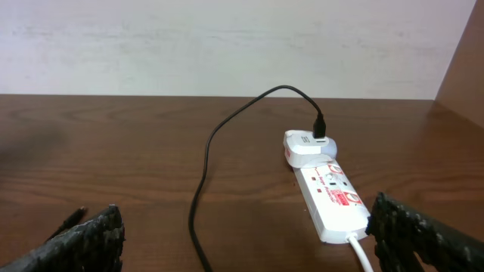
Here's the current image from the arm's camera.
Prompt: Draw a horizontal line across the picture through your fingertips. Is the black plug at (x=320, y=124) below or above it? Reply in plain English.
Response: The black plug at (x=320, y=124) appears above the fingertips in the picture.

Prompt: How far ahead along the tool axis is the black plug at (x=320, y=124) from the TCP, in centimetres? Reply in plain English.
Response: Along the tool axis, the black plug at (x=320, y=124) sits beyond the tool tip by 24.2 cm.

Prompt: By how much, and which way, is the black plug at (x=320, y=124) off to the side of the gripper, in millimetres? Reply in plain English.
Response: The lateral move that lines the hand up with the black plug at (x=320, y=124) is 109 mm to the right.

